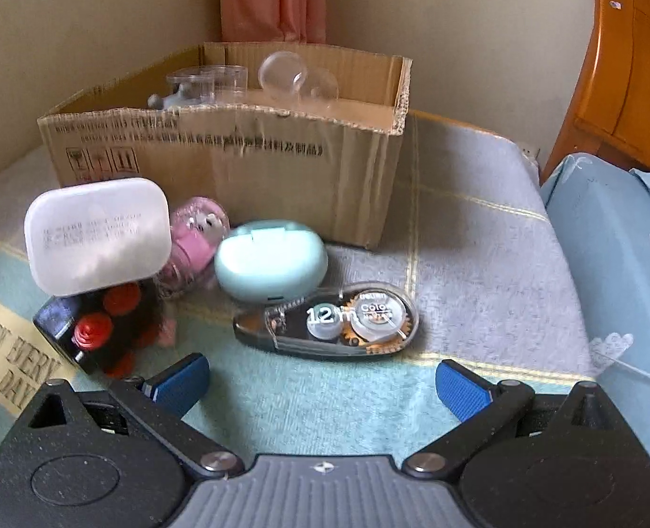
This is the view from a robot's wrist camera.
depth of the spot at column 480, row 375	154 mm.
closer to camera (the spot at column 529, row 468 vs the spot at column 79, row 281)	The spot at column 529, row 468.
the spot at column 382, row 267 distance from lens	200 mm.
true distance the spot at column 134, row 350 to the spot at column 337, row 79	340 mm.
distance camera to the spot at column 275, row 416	135 mm.
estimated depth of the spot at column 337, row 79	356 mm.
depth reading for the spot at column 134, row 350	147 mm.
